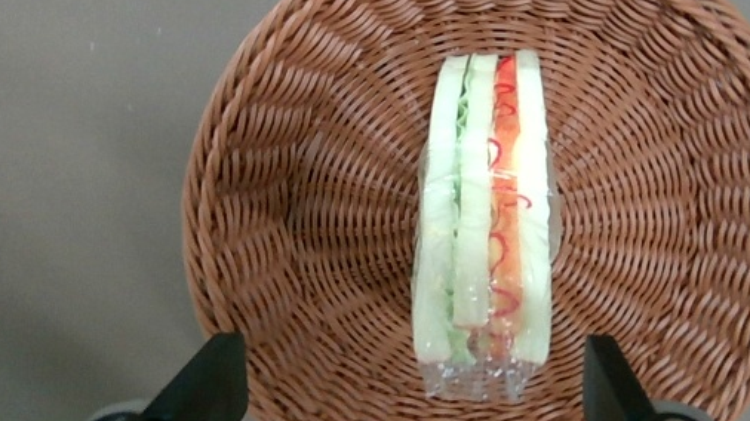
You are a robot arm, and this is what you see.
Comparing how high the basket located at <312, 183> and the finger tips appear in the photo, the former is higher.
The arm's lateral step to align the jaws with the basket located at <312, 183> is 6.6 centimetres to the left.
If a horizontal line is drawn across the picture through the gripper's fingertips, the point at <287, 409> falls below it.
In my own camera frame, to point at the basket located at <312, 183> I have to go up.
